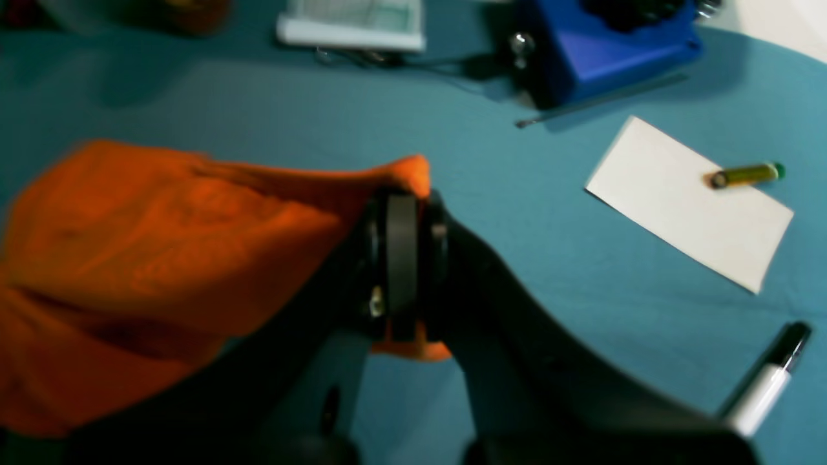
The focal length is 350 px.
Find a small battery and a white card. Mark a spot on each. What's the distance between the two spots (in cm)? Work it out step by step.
Small battery: pixel (743, 174), depth ≈ 26.1 cm
White card: pixel (687, 199), depth ≈ 26.9 cm
Offset in the image plane ≈ 4.1 cm
Depth offset = 26.9 - 26.1 = 0.8 cm
Distance = √(offset in the image plane² + depth offset²) = √(4.1² + 0.8²) = 4.2 cm
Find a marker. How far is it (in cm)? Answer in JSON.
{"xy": [766, 381], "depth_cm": 22.9}
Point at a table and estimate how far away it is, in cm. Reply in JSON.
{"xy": [548, 259], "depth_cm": 26.1}
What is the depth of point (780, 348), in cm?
23.9
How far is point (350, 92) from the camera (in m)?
0.288
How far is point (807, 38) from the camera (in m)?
0.300
